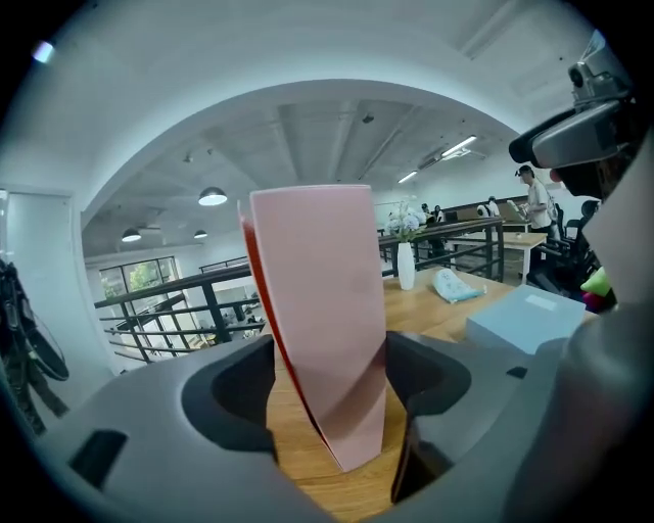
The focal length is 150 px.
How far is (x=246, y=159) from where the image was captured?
11.104ft

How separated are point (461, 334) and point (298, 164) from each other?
5.47 m

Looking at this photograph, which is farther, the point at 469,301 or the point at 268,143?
the point at 268,143

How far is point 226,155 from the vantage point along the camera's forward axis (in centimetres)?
290.0

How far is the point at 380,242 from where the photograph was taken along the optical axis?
905 millimetres

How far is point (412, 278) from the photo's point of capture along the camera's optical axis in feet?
2.07

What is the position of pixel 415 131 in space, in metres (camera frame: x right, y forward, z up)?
(2.236, 2.961, 3.329)

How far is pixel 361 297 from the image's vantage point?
7.1 centimetres

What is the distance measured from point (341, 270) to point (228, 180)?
18.282ft

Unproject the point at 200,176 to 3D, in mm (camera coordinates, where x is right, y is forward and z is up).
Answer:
(-3433, 3150, 2276)

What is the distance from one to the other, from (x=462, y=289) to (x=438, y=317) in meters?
0.19

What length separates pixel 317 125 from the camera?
2.79 meters

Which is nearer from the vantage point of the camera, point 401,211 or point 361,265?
point 361,265

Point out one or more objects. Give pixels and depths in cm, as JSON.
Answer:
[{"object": "pink box", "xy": [321, 327], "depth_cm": 6.6}]

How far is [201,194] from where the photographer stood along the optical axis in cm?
202.8

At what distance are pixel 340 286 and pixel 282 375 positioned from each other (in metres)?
0.37

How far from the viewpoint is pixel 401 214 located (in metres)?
0.59

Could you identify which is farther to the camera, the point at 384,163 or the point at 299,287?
the point at 384,163
